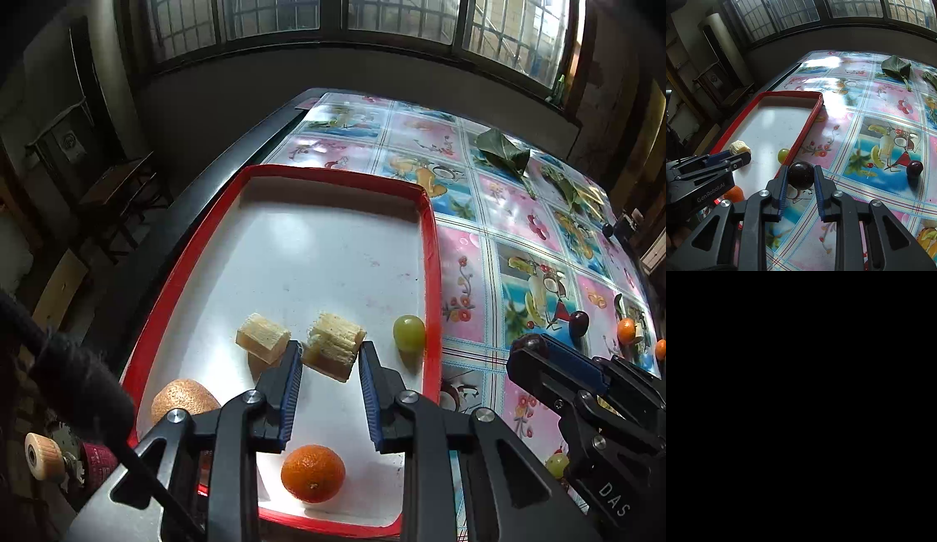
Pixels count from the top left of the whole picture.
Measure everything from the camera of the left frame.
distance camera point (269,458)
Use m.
Roughly 0.136 meters from the viewpoint.

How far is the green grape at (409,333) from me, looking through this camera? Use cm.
It's about 16.8 centimeters away.

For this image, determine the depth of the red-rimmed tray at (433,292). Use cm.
The red-rimmed tray at (433,292) sits about 18.1 centimeters away.

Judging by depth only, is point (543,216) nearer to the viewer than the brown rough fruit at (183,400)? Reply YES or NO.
NO.

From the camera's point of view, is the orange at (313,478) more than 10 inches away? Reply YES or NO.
NO.

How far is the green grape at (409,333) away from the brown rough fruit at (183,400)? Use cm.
Close to 15.1 centimeters.

